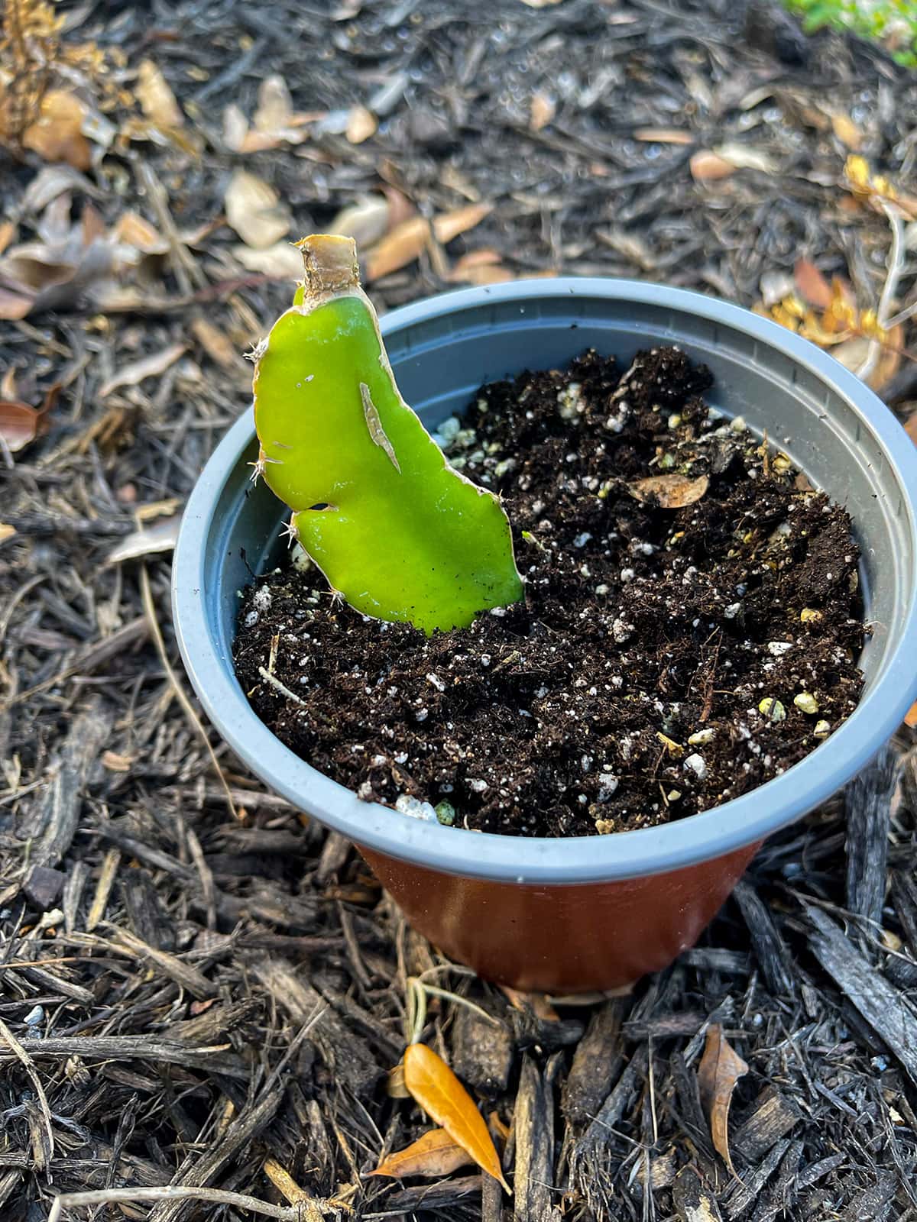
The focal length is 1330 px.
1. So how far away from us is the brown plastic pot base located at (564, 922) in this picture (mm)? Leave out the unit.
283
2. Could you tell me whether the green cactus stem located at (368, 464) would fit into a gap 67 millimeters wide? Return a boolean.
True
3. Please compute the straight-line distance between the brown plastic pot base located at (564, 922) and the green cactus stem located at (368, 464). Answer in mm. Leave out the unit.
107
